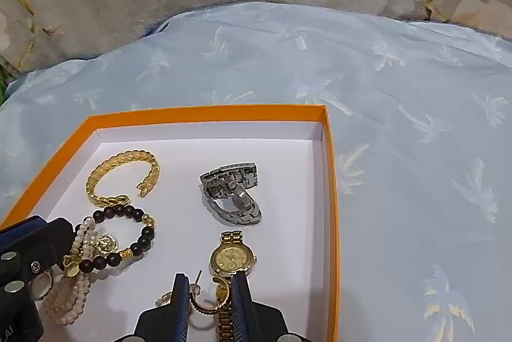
With an aperture of 0.93 centimetres, is the gripper too narrow for the gold watch?
a: No
b: Yes
Answer: b
how far and which way, in camera directions (left/right, up/down, forward/back), is the gold watch at (x=232, y=256) from the orange-rimmed white tray at (x=294, y=276)?
a: 3.2 centimetres right, 1.0 centimetres up, 0.9 centimetres forward
b: 3.2 centimetres left, 1.0 centimetres up, 0.9 centimetres forward
Answer: b
